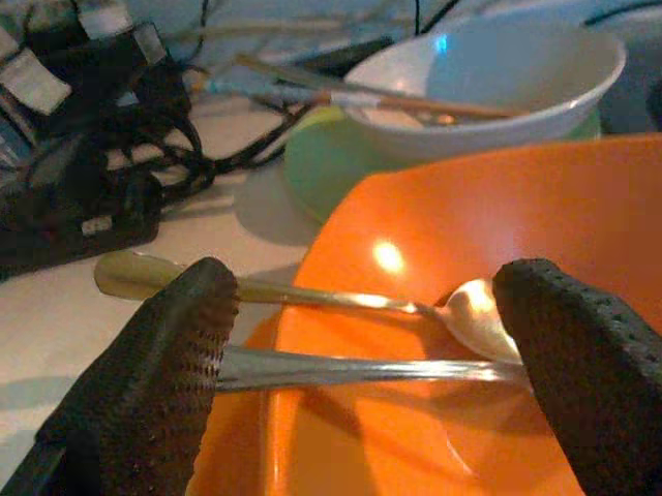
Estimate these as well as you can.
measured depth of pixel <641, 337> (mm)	63
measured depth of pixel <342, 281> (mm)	172
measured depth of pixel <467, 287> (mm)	184
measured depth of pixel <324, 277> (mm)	168
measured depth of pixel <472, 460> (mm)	141
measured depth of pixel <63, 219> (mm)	296
